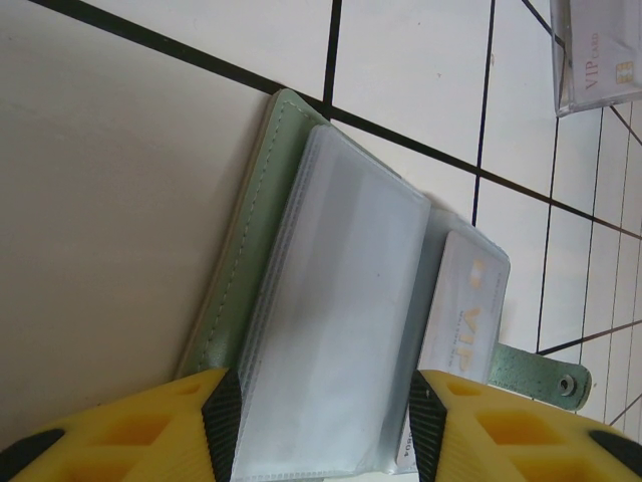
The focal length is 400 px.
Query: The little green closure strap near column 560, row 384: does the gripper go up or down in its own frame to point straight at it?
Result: down
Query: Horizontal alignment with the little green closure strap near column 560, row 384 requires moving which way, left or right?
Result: right
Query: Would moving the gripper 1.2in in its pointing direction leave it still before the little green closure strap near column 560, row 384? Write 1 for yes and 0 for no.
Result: 1
